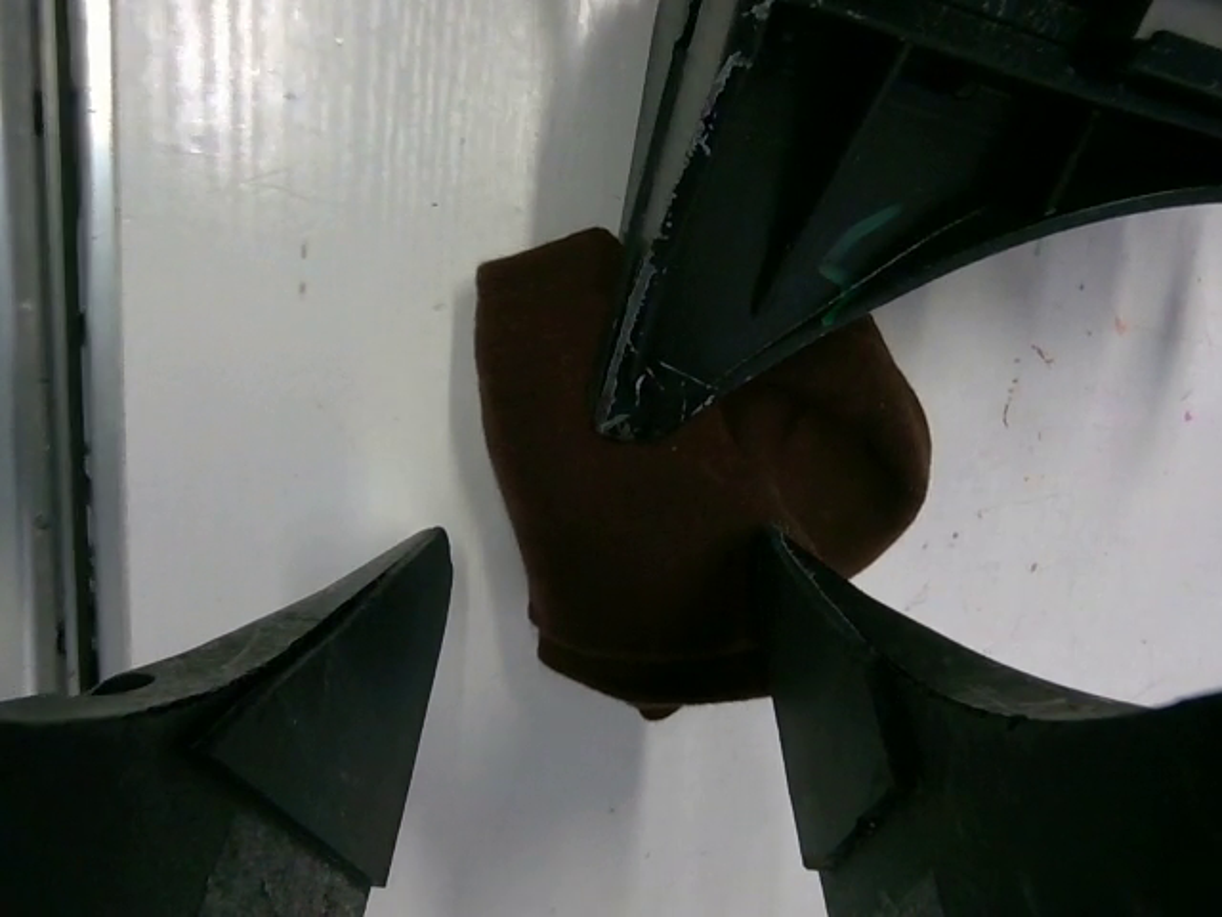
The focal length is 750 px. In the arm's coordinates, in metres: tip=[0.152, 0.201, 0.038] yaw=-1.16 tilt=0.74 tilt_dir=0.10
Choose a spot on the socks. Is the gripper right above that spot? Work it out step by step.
Socks: at (669, 505)
Where the gripper would land: (599, 547)
Error right in the image ≈ 0.014 m
Error up in the image ≈ 0.008 m
Image right, in the arm's axes = (cos(yaw), sin(yaw)) = (cos(-1.16), sin(-1.16)) = (0.399, -0.917)
Image up, in the arm's axes = (-sin(yaw), cos(yaw)) = (0.917, 0.399)
Move = error right * image right + error up * image up = 0.014 * (0.399, -0.917) + 0.008 * (0.917, 0.399) = (0.013, -0.010) m
Goal = tip + move = (0.152, 0.201) + (0.013, -0.010) = (0.165, 0.191) m
Distance to move = sqrt(0.013^2 + (-0.010)^2) = 0.016 m
Lined up (within 0.02 m)? 0.016 < 0.02, so yes
